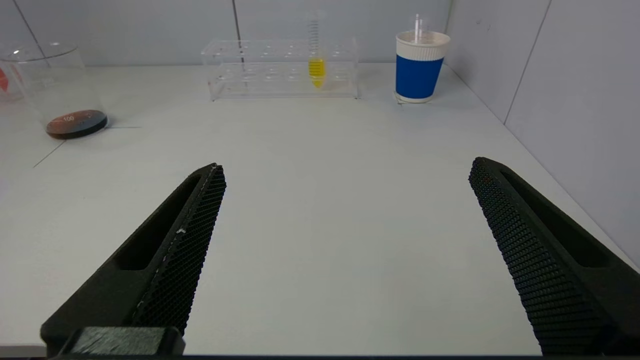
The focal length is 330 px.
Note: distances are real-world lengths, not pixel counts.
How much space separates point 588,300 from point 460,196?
0.900ft

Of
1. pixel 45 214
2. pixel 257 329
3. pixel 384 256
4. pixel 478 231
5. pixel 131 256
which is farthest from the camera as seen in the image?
pixel 45 214

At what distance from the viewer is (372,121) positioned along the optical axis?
45.5cm

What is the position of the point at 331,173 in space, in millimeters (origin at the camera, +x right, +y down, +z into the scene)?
(10, -12, 362)

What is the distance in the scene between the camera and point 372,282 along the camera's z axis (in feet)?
0.819

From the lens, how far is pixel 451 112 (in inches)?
18.83

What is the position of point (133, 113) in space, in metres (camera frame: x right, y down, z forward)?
(-0.284, -0.107, 0.487)

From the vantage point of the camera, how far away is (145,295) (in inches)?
2.79

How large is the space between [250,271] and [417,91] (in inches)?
14.52

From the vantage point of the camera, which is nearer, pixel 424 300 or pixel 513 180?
pixel 513 180

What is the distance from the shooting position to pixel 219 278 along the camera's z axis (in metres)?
0.254

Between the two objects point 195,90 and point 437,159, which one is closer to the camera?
point 437,159

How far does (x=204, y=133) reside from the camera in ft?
1.424

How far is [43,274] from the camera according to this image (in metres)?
0.258

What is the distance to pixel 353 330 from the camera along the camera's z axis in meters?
0.219

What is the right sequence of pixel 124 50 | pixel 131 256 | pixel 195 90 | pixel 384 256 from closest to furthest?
pixel 131 256 < pixel 384 256 < pixel 195 90 < pixel 124 50

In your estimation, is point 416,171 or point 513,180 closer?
point 513,180

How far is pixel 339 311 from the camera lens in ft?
0.755

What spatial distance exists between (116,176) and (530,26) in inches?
20.09

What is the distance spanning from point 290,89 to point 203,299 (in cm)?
38.2

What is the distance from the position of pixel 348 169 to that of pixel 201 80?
37.5 centimetres

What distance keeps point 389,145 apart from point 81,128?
402 millimetres

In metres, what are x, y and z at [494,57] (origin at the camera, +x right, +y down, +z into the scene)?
(0.248, -0.183, 0.466)
